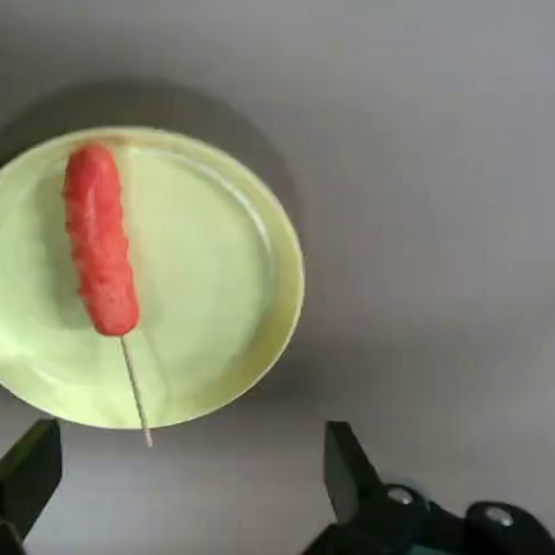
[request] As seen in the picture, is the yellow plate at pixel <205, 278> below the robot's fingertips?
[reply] No
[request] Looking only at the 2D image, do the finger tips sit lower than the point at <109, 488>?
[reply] No
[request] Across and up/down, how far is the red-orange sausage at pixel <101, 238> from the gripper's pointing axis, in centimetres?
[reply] Left: 4.8 centimetres and up: 6.4 centimetres
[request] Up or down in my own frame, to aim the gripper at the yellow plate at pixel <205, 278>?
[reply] Up
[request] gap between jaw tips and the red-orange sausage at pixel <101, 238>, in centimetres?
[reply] Around 10.2 centimetres
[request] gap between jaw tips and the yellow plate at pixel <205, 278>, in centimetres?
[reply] Around 11.7 centimetres
